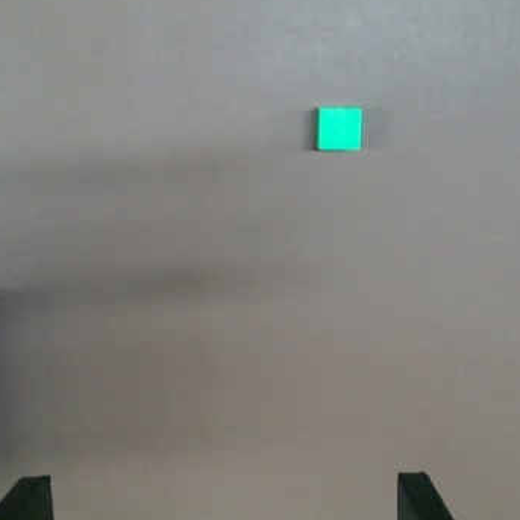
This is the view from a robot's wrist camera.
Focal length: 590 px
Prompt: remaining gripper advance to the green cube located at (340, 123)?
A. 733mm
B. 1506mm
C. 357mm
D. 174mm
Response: C

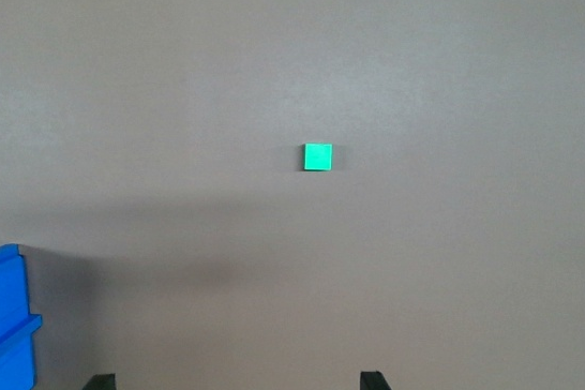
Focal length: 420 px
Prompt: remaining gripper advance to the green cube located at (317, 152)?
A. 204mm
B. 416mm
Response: B

